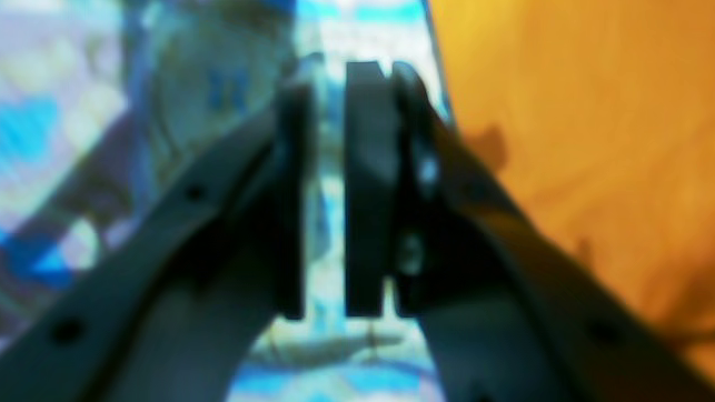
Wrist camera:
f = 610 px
Operator: Would you say the spot at pixel (136, 295) sits under 4 centimeters away from the camera?
[a] No [b] Yes
Robot: [a] No
Operator: Kindly provide the distance between the spot at pixel (175, 60) and the spot at pixel (136, 295).
[a] 5 centimeters [b] 1 centimeter [c] 8 centimeters [d] 3 centimeters
Robot: [c] 8 centimeters
Operator: For this image, determine the depth of the spot at pixel (319, 352).
[a] 26 centimeters [b] 17 centimeters
Robot: [b] 17 centimeters
Operator: Depth of the spot at pixel (9, 213) from the viewer?
[a] 22 centimeters [b] 14 centimeters
Robot: [b] 14 centimeters
Operator: Seen from the camera, which is farther off, the spot at pixel (42, 7) or the spot at pixel (666, 2)?
[a] the spot at pixel (42, 7) [b] the spot at pixel (666, 2)
Robot: [b] the spot at pixel (666, 2)
Operator: Find the real distance, not the image one, between the spot at pixel (319, 352) and the spot at pixel (42, 7).
[a] 11 centimeters [b] 17 centimeters
Robot: [a] 11 centimeters
Operator: From this vantage point, how far off is the spot at pixel (266, 350)?
[a] 11 centimeters [b] 17 centimeters
Robot: [b] 17 centimeters
Operator: Work out how far the spot at pixel (175, 60) is from the camera's viewpoint.
[a] 3 centimeters [b] 14 centimeters [c] 8 centimeters [d] 5 centimeters
Robot: [b] 14 centimeters
